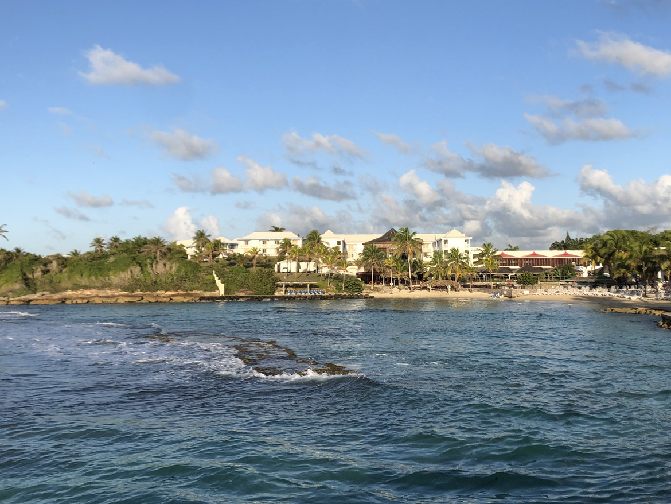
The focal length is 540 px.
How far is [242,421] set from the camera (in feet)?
57.3

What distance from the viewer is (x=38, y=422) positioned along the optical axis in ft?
59.3

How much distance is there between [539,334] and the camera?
41.5 metres

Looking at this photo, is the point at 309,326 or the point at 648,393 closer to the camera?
the point at 648,393

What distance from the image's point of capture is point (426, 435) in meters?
15.4

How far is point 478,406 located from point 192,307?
66.2m

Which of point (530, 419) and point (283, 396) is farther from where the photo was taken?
point (283, 396)

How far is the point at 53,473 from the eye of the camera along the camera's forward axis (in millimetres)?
13286

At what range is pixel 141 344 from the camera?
126 ft

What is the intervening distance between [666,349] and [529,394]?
17367mm

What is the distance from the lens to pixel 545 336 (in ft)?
131

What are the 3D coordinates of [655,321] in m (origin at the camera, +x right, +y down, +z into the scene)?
(30.85, 6.70, 50.45)

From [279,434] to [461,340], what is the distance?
2484 centimetres

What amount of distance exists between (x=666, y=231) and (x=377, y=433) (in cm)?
7657

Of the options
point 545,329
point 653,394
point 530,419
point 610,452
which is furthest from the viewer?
point 545,329

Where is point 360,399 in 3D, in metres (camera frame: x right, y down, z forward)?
(0.95, 5.51, 20.19)

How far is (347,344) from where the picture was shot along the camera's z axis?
36.7 meters

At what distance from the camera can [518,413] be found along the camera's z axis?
17.8 meters

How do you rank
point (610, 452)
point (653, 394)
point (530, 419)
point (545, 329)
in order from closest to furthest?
point (610, 452) < point (530, 419) < point (653, 394) < point (545, 329)

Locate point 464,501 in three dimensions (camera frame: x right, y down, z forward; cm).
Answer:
(265, 511, 1105)

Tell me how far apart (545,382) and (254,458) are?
14.6 meters

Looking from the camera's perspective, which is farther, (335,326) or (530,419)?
(335,326)

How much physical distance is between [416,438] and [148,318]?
52585 mm
